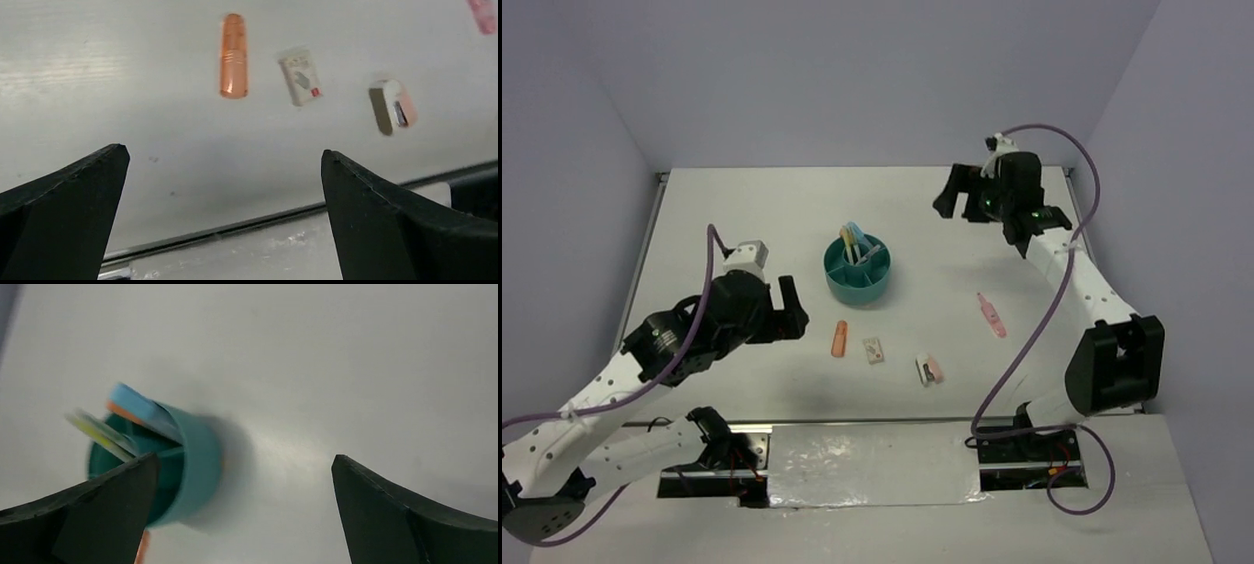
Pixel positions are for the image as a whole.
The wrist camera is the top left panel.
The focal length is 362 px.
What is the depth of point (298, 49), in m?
0.397
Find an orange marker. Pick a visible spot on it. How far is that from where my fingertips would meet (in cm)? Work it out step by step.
Where the fingertips would meet: pixel (221, 156), depth ≈ 14.9 cm
Orange marker: pixel (234, 56), depth ≈ 36.3 cm
Forward = object depth - fingertip depth = 36.3 - 14.9 = 21.4 cm
Right of the fingertips ≈ 0.4 cm
Down from the fingertips ≈ -7.6 cm
Total distance = sqrt(forward^2 + right^2 + down^2) = sqrt(21.4^2 + 0.4^2 + (-7.6)^2) = 22.7 cm
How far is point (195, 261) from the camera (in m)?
0.369
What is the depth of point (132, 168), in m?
0.350
